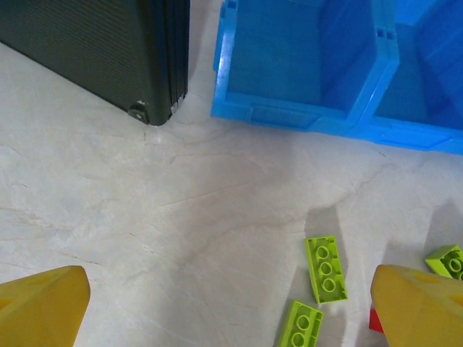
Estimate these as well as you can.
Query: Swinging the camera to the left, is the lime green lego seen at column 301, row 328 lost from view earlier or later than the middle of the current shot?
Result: Earlier
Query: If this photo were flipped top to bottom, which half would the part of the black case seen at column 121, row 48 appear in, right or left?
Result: Left
